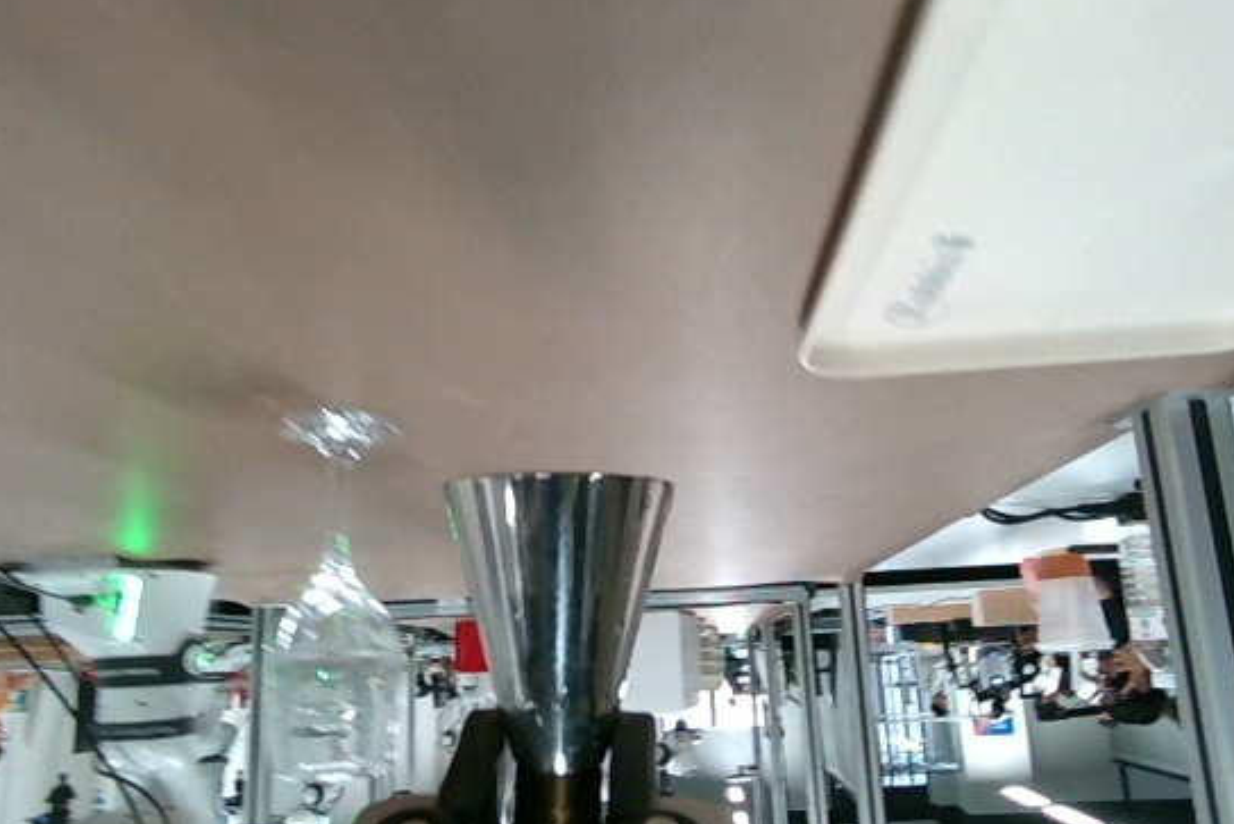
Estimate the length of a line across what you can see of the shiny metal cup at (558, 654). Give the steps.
True size ≈ 4.9 cm
Endpoints: (558, 473), (558, 775)
Apparent size = 775 - 473 = 302 px
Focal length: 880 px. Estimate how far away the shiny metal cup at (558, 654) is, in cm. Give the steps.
Depth = focal length × true size / apparent size = 880 × 4.9 / 302 = 14.3 cm
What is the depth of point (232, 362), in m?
0.40
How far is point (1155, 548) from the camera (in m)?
0.52
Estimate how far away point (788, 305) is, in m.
0.37
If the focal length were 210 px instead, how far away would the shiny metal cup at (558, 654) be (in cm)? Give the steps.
Depth = focal length × true size / apparent size = 210 × 4.9 / 302 = 3.4 cm
